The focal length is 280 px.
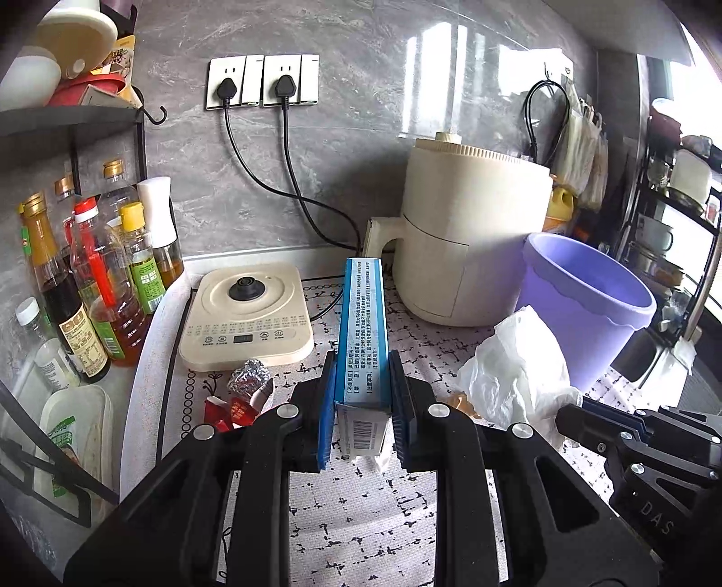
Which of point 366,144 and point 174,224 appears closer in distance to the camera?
point 174,224

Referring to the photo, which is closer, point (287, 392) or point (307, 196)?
point (287, 392)

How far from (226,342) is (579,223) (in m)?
0.926

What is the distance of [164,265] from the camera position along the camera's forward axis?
0.350m

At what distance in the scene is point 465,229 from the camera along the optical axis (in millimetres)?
316

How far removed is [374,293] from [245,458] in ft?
0.346

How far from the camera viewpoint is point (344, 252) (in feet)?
1.672

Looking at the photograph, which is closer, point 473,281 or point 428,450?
point 428,450

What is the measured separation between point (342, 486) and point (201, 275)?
0.410 meters

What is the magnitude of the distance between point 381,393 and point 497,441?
4.9 centimetres

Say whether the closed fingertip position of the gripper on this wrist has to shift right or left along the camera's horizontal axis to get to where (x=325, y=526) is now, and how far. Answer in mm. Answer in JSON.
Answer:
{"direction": "left", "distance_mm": 28}

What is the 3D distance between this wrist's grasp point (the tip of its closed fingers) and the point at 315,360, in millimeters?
214

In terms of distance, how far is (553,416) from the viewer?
0.116m

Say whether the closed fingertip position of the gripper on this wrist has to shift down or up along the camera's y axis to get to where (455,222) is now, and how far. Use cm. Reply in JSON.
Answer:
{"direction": "up", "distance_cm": 11.6}

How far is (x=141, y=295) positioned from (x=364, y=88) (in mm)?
474

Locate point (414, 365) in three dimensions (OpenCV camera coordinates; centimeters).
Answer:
(6.9, 9.4, 33.4)

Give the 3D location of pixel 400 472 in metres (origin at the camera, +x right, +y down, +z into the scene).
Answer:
(0.037, 0.167, 0.212)

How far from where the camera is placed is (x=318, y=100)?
1.203 ft

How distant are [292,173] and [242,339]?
268 millimetres

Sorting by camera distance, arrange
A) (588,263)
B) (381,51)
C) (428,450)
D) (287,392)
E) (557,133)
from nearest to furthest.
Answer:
1. (428,450)
2. (287,392)
3. (588,263)
4. (381,51)
5. (557,133)

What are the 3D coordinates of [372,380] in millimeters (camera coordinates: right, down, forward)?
(5, 36, 106)

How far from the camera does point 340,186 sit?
458 millimetres

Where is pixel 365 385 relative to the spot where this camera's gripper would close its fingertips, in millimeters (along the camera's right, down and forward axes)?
(2, 3, -26)

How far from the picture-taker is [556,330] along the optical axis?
9.36 inches

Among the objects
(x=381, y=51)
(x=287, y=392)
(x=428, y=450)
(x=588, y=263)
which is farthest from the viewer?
(x=381, y=51)

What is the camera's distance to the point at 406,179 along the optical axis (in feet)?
1.289

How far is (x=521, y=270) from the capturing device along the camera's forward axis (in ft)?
1.136
